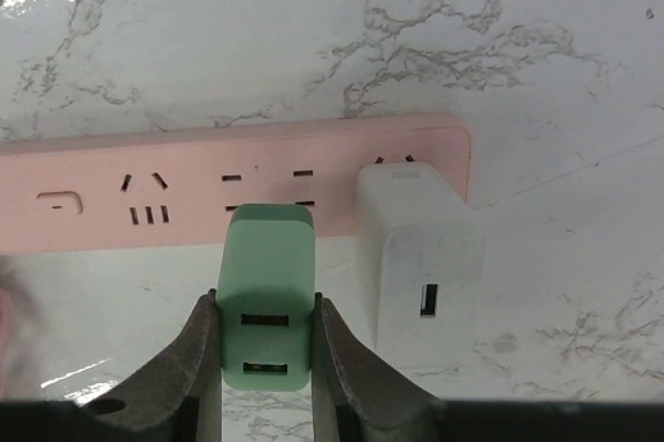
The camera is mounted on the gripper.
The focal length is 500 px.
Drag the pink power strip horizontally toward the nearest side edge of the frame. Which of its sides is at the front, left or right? left
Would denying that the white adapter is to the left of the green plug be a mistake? no
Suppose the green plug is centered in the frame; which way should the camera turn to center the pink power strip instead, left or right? left
